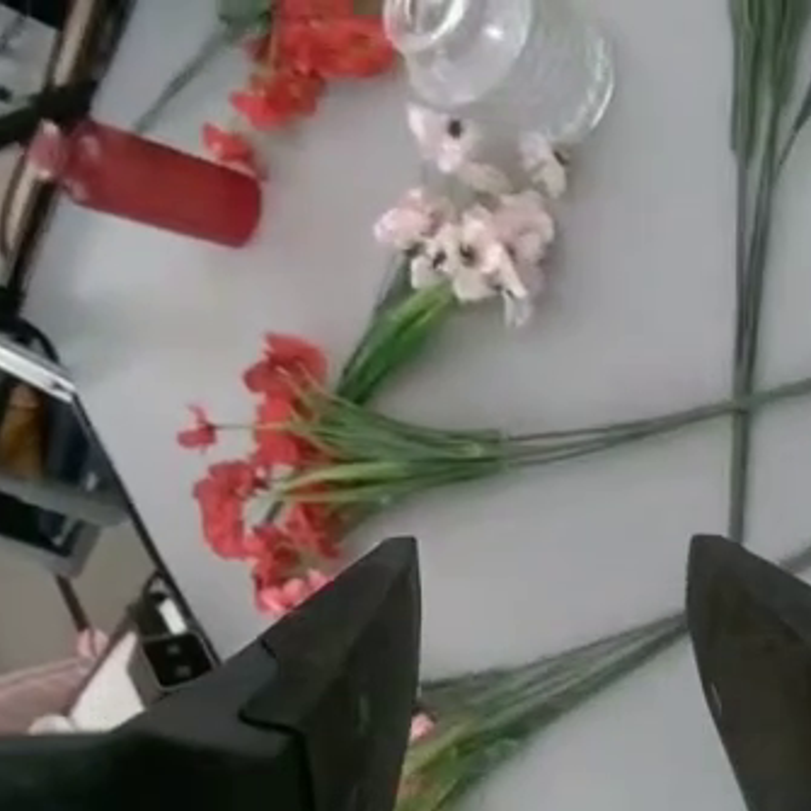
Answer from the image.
the red vase grip opening (centimetres)	5
camera range to the red vase (centimetres)	48
